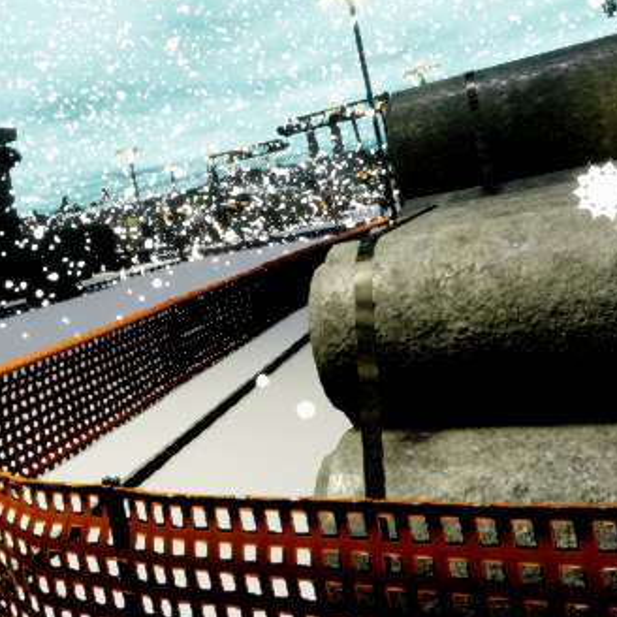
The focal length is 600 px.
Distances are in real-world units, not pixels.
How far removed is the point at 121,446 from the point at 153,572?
4097mm

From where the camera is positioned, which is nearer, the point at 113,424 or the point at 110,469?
the point at 110,469

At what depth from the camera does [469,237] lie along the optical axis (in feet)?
10.3

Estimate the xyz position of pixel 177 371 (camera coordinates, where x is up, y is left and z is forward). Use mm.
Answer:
(-769, 1763, 8072)

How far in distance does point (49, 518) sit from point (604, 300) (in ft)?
8.13

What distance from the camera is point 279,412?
6.82 metres

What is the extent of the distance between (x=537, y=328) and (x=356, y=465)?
1023 mm

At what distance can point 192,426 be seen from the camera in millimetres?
6849

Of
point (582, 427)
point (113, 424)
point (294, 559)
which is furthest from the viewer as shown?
point (113, 424)

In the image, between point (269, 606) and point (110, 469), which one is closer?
point (269, 606)

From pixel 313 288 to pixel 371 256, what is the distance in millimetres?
381

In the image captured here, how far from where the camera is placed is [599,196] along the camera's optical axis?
2.04m

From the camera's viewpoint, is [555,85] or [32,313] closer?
[555,85]

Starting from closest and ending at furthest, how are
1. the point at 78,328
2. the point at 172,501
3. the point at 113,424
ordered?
1. the point at 172,501
2. the point at 113,424
3. the point at 78,328

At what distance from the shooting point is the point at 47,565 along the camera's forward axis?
2.49 metres

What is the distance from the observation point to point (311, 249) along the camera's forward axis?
44.9 feet

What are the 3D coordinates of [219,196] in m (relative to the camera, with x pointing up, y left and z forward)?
(11.00, 8.71, 56.27)

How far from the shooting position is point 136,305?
21.5m

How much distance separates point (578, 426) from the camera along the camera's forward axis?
115 inches

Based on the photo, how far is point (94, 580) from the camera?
2.38 m

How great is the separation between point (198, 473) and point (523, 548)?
4.10m

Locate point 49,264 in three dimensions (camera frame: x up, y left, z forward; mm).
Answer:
(2324, 13164, 29256)

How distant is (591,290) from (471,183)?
6549 millimetres
